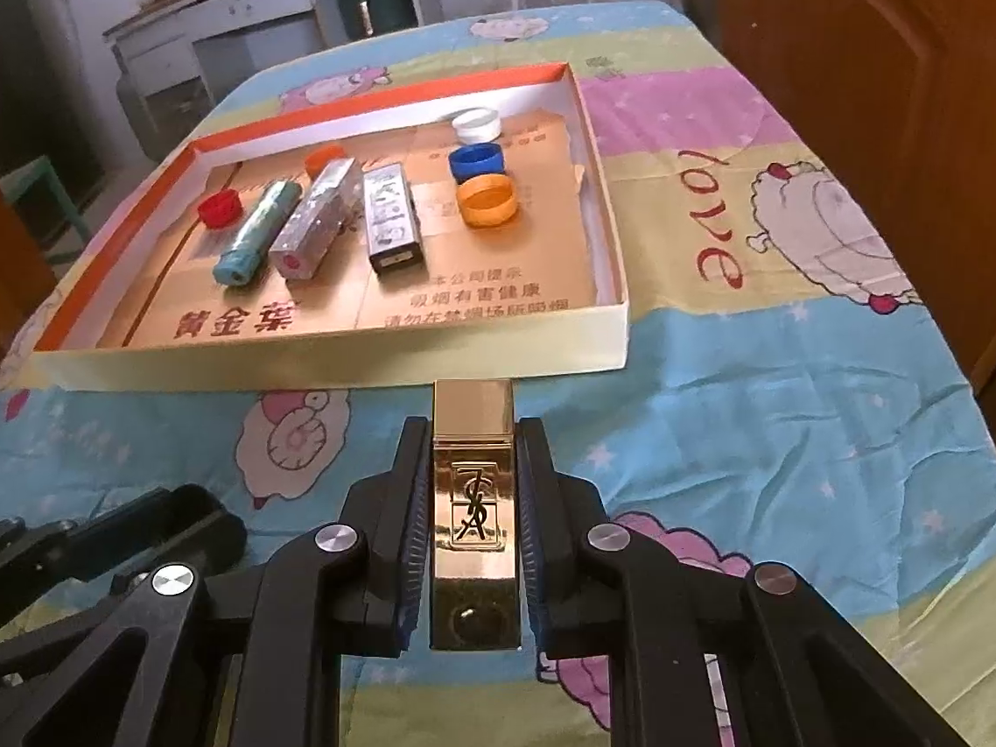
Quick check: width of the orange cap at (485, 197)? Say it as you would aloud.
Answer:
Twenty-eight millimetres
Seen from the camera, which is farther off, the orange cap at (485, 197) or the white cap at (475, 126)?
Answer:
The white cap
